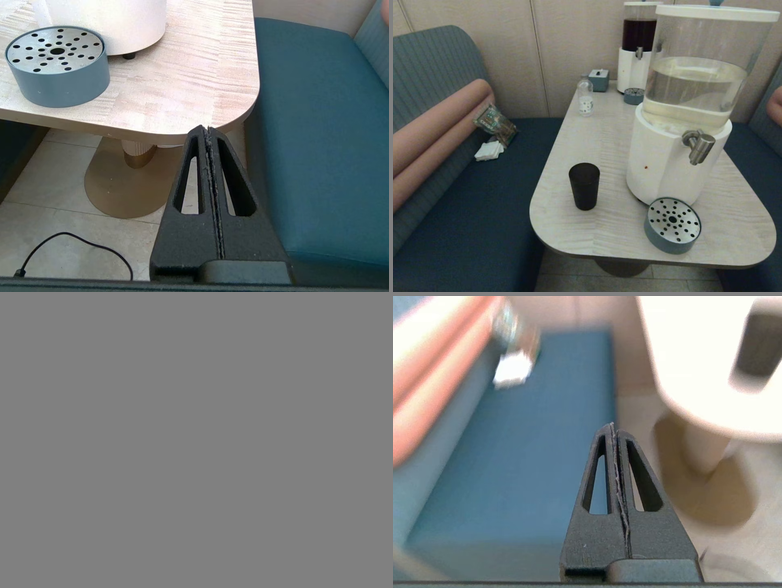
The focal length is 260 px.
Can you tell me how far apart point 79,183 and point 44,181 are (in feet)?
0.489

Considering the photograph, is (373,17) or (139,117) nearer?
(139,117)

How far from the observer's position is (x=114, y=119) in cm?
32.2

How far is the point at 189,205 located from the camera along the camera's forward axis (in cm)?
109.9

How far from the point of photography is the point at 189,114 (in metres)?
0.341

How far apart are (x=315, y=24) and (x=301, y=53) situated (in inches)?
14.92

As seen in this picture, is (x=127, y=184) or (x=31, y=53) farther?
(x=127, y=184)

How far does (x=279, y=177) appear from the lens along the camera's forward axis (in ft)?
2.280

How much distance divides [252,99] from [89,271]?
832mm

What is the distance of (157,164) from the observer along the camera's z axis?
1182mm

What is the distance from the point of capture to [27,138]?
3.453 ft

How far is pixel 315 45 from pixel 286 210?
0.864m

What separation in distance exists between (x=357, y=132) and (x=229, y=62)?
0.599 metres

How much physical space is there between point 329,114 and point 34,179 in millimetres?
1158

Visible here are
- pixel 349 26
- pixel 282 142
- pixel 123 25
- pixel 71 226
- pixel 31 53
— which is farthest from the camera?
pixel 349 26

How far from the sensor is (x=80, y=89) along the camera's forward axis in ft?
1.041

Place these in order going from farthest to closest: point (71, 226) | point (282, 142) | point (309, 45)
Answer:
point (309, 45), point (71, 226), point (282, 142)

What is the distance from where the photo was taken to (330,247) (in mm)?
577

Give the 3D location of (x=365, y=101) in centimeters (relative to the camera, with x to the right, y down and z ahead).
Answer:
(60.4, -16.0, 94.4)

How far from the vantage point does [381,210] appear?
65.0 cm

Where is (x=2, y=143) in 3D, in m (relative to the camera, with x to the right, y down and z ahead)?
(-0.693, -0.010, 0.893)

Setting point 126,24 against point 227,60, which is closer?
point 126,24

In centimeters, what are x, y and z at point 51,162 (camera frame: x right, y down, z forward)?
(-63.6, 7.5, 112.5)
